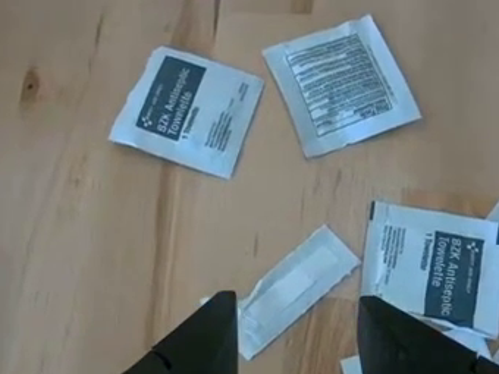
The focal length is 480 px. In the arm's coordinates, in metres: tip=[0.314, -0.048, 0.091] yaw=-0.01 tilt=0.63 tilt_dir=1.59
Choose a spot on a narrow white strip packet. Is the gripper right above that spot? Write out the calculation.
Narrow white strip packet: at (298, 289)
Spot straight below the gripper: (291, 336)
Gap right in the image ≈ 0.003 m
Gap up in the image ≈ 0.019 m
Image right, in the arm's axes = (cos(yaw), sin(yaw)) = (cos(-0.01), sin(-0.01)) = (1.000, -0.010)
Image up, in the arm's axes = (-sin(yaw), cos(yaw)) = (0.010, 1.000)
Move = gap right · image right + gap up · image up = 0.003 · (1.000, -0.010) + 0.019 · (0.010, 1.000) = (0.003, 0.019) m
Goal = tip + move = (0.314, -0.048) + (0.003, 0.019) = (0.317, -0.029) m
Distance to move = √(0.003² + 0.019²) = 0.019 m
Lined up (within 0.02 m)? 0.019 < 0.02, so yes
